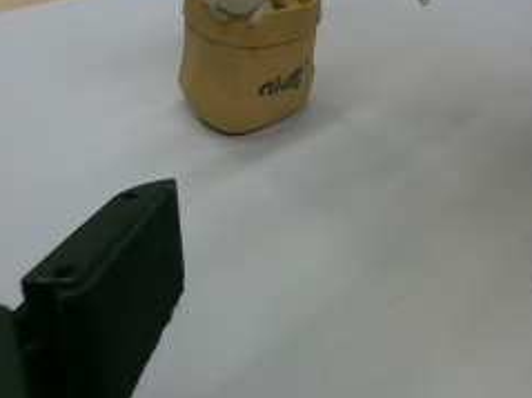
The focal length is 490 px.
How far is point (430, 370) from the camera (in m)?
0.202
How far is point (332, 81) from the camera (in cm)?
35.3
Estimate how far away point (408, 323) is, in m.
0.217
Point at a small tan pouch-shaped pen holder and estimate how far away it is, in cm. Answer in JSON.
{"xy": [248, 65], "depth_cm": 26.2}
